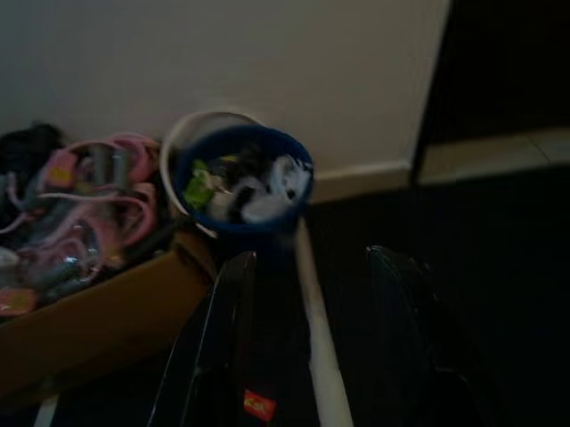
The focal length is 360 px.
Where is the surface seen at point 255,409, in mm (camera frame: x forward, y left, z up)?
(740, 61, -411)

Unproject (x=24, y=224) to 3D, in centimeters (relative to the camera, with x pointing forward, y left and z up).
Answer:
(67.1, 48.5, -2.8)

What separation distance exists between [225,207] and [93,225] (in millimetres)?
247

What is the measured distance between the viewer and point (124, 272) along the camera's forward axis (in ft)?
2.041

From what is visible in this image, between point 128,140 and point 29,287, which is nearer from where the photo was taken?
point 29,287

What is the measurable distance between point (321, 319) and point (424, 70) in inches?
24.21

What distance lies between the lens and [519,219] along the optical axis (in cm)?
94.9

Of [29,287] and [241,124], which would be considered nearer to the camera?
[29,287]

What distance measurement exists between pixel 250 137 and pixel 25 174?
462 mm

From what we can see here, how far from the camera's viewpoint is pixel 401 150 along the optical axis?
0.975 meters

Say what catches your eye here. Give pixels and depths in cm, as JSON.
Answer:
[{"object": "small red scrap", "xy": [259, 405], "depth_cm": 74.3}]

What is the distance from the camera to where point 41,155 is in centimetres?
75.1

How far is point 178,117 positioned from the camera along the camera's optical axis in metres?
0.829

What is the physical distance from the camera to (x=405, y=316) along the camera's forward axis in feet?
0.258

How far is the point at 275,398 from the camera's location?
2.458 feet

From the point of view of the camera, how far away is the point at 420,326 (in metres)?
0.072

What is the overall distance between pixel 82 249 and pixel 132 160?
0.195m
